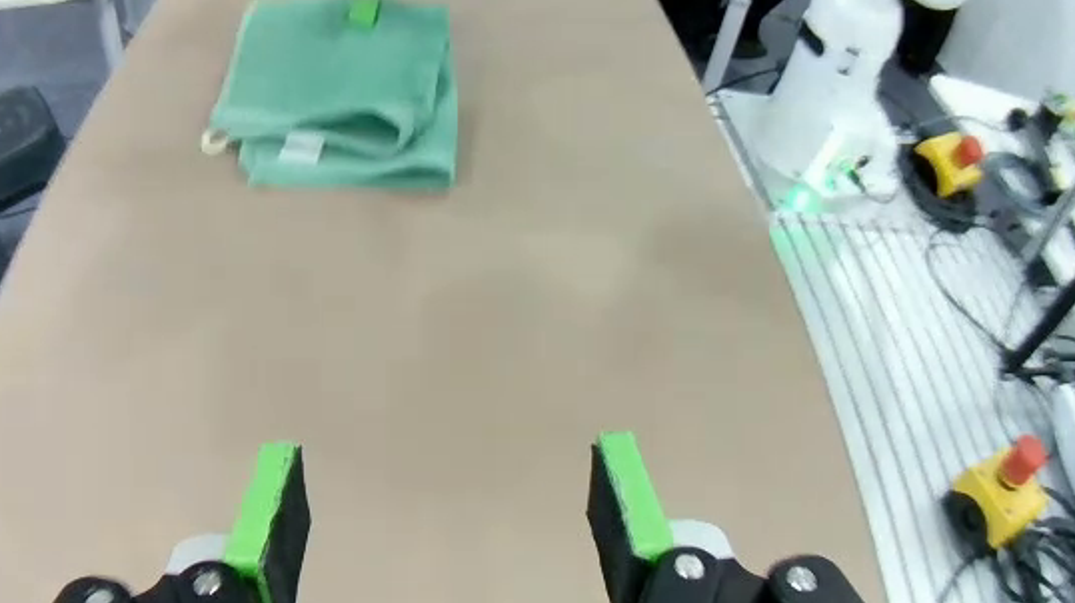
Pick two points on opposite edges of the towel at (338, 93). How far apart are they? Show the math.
Physical span: about 19.6 cm
Edges: (220, 93), (456, 93)
Span in the image = 456 - 220 = 236 px
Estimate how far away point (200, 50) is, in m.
0.686
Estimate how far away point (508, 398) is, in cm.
44.5
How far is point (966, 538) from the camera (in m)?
0.519
